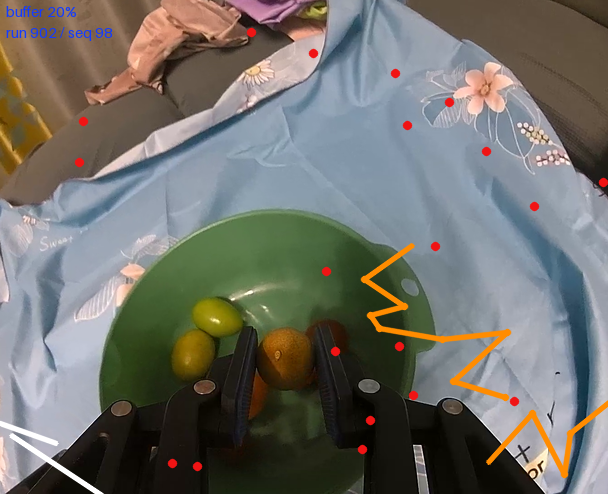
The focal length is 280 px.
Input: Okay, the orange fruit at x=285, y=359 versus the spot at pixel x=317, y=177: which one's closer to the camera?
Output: That's the orange fruit at x=285, y=359.
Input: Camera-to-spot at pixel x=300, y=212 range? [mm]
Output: Looks like 192mm.
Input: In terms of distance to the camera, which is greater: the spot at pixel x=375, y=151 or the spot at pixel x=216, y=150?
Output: It would be the spot at pixel x=216, y=150.
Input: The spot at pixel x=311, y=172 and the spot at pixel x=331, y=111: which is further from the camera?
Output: The spot at pixel x=331, y=111 is farther.
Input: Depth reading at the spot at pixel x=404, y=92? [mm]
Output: 413mm from the camera.
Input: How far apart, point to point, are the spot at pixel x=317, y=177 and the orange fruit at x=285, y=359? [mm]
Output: My estimate is 278mm.
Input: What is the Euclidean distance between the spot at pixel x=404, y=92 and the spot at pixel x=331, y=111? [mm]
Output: Roughly 136mm in a straight line.
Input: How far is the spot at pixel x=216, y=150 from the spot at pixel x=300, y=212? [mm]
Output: Looks like 330mm.
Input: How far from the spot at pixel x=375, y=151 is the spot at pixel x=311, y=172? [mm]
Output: It's about 96mm.
